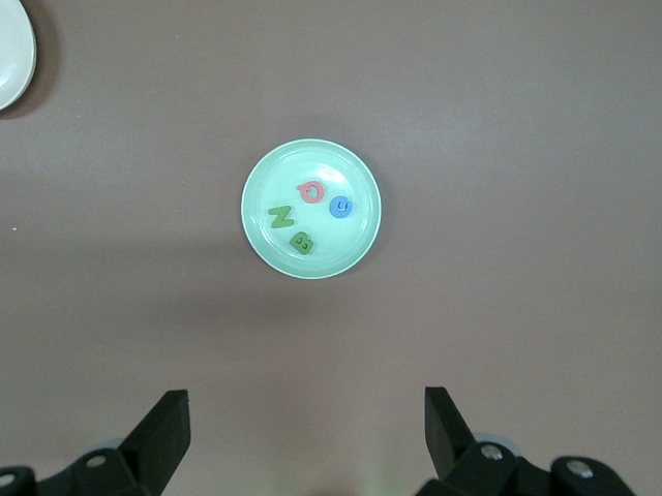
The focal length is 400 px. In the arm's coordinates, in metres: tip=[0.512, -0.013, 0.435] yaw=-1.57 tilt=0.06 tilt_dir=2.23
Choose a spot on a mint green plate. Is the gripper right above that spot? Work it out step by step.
Mint green plate: at (311, 202)
Going straight down, the gripper lands at: (337, 245)
Offset right in the picture ~ -0.036 m
Offset up in the picture ~ 0.064 m
Picture right, in the arm's axes = (cos(yaw), sin(yaw)) = (cos(-1.57), sin(-1.57)) = (0.001, -1.000)
Picture up, in the arm's axes = (-sin(yaw), cos(yaw)) = (1.000, 0.001)
Move = offset right * picture right + offset up * picture up = -0.036 * (0.001, -1.000) + 0.064 * (1.000, 0.001) = (0.064, 0.036) m
Goal = tip + move = (0.512, -0.013) + (0.064, 0.036) = (0.576, 0.023) m
Distance to move = sqrt(0.064**2 + 0.036**2) = 0.073 m
Lined up (within 0.02 m)? 0.073 >= 0.02, so no
